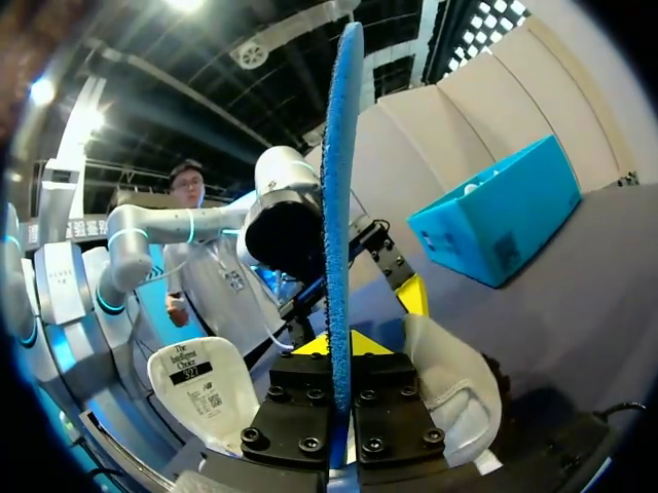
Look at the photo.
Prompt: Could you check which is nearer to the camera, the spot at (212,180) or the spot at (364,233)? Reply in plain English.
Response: That would be the spot at (364,233).

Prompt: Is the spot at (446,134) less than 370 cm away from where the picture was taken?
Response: Yes

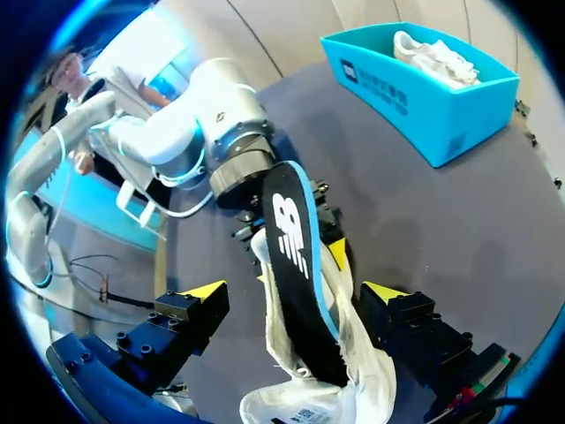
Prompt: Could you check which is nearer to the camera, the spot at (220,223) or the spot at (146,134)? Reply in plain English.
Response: That would be the spot at (146,134).

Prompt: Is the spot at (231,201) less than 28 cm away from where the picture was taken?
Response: Yes

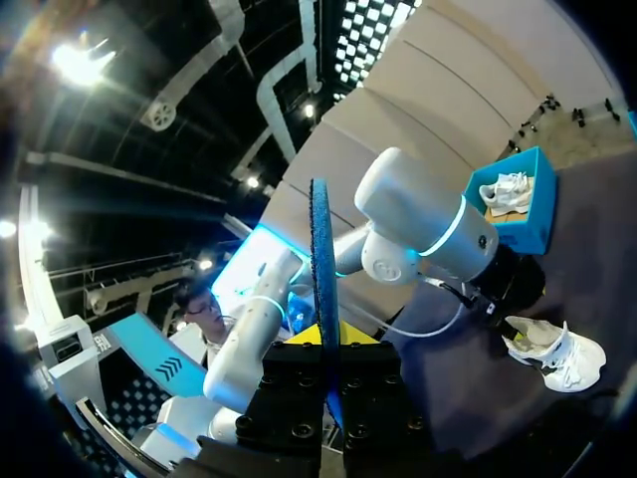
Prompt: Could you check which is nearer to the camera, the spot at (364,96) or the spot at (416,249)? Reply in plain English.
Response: That would be the spot at (416,249).

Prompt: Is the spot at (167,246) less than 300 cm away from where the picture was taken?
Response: No

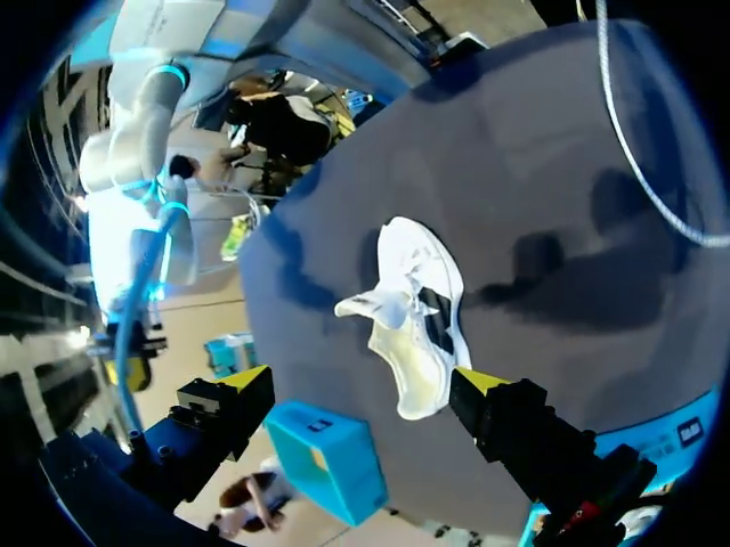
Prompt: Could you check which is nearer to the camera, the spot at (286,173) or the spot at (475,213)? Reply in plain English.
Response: That would be the spot at (475,213).

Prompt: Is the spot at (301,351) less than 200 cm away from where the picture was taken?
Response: Yes

